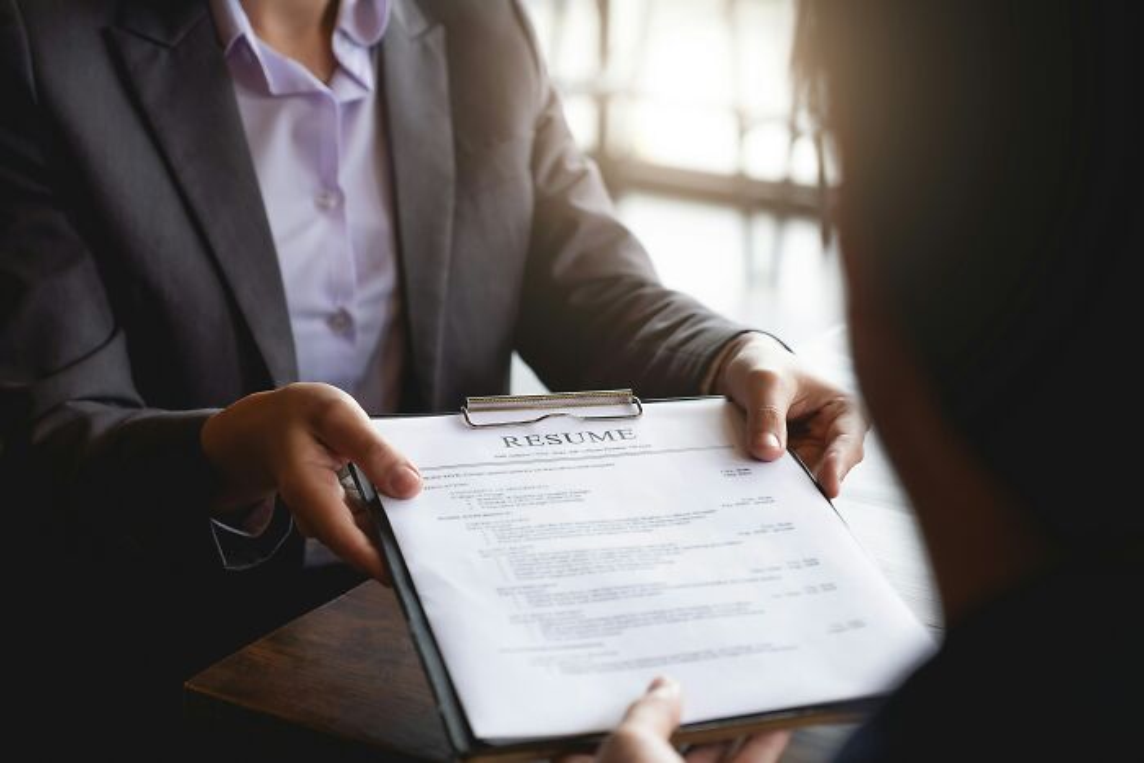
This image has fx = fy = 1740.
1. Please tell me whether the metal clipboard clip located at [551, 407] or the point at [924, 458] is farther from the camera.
metal clipboard clip located at [551, 407]
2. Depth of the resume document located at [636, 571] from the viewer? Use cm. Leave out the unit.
79.1
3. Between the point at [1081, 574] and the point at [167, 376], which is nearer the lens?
point at [1081, 574]
